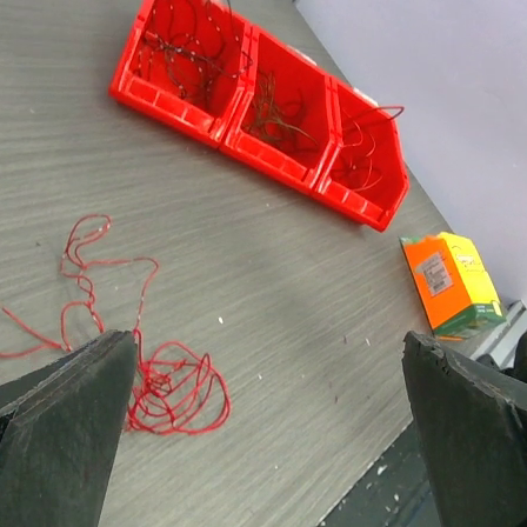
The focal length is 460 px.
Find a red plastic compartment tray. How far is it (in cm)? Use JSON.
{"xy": [145, 85], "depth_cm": 44.7}
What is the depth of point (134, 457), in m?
0.32
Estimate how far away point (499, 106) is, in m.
0.73
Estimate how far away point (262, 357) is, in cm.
42.8
